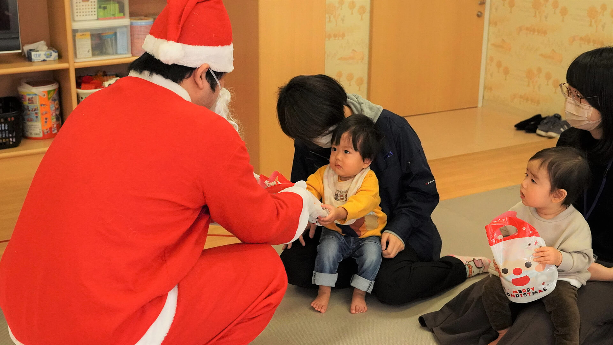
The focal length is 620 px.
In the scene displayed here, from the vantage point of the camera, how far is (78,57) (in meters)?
2.82

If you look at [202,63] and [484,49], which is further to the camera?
[484,49]

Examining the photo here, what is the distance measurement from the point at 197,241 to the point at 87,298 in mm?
303

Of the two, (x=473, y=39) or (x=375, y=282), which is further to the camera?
(x=473, y=39)

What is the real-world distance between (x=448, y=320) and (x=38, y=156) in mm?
1894

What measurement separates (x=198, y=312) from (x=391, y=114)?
1.04 meters

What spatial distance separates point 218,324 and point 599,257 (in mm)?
1211

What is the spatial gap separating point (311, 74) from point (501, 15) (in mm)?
2584

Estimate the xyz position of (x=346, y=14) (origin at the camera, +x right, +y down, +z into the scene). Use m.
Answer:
(0.29, -1.12, 4.39)

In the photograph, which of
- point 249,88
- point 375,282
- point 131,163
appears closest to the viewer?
point 131,163

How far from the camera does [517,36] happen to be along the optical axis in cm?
493

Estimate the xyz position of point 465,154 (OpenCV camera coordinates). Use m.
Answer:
(1.04, -0.12, 4.04)

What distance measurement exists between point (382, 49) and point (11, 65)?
2748 millimetres

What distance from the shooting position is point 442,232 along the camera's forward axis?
2.83 meters

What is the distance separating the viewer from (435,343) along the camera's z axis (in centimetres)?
199

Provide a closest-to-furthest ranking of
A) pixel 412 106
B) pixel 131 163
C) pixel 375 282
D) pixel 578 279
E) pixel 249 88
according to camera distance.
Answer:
1. pixel 131 163
2. pixel 578 279
3. pixel 375 282
4. pixel 249 88
5. pixel 412 106

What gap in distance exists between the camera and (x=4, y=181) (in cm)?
274

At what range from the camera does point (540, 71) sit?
4785mm

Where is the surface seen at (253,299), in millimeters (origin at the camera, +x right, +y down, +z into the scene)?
(-138, 332, 1605)

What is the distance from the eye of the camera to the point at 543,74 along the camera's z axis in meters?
4.76

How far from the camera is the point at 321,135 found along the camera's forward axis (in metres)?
2.02

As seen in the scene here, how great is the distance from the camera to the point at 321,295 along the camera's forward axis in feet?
7.25

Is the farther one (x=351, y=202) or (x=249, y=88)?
(x=249, y=88)
